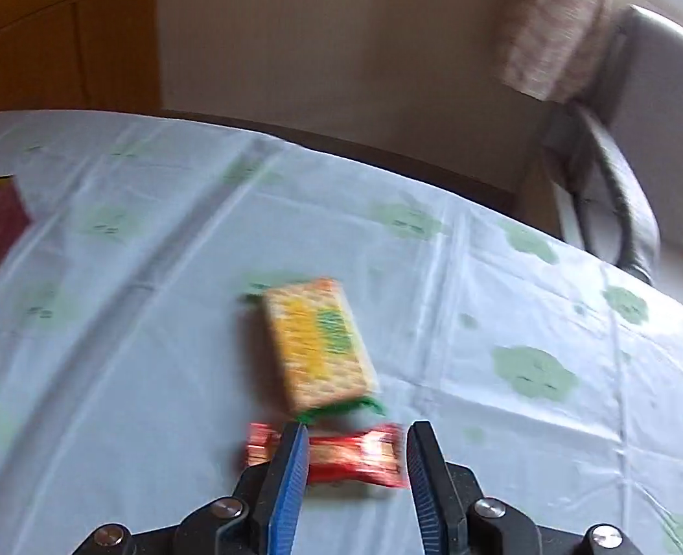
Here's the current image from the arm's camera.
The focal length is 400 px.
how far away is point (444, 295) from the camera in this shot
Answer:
293 mm.
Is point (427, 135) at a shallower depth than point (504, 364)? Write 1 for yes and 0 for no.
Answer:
0
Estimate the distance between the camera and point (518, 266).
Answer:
327 mm.
